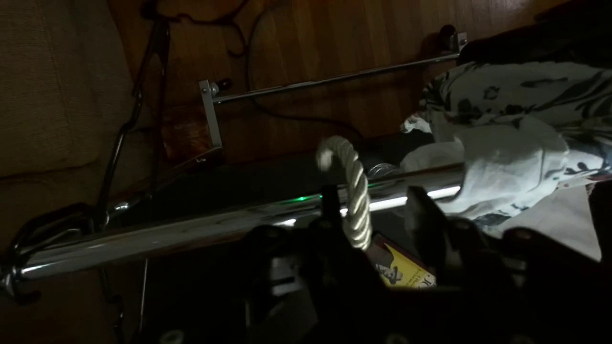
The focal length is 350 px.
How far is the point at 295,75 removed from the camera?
40.77 inches

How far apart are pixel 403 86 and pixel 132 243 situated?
98.6 cm

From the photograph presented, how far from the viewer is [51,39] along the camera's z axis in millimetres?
589

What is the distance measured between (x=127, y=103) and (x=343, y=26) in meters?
0.631

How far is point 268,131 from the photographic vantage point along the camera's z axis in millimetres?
1055

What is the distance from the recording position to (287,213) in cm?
21.7

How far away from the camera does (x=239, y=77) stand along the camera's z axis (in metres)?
1.023

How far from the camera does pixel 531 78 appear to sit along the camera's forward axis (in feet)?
1.168

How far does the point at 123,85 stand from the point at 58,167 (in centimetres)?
37.4

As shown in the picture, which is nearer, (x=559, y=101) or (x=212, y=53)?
(x=559, y=101)

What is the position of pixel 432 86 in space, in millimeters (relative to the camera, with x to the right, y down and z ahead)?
(175, -124, 497)

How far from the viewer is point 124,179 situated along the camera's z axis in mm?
799

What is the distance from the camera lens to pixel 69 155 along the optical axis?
0.616 meters

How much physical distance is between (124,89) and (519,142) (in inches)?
36.72

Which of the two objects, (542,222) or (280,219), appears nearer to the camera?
(280,219)

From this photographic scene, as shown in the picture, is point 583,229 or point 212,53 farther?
point 212,53

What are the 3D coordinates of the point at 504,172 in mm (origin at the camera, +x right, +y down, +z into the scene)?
(120, 0, 214)

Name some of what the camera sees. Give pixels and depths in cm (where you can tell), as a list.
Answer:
- rail (215, 230): 21.4 cm
- cloth (516, 151): 22.1 cm
- white cord (358, 191)
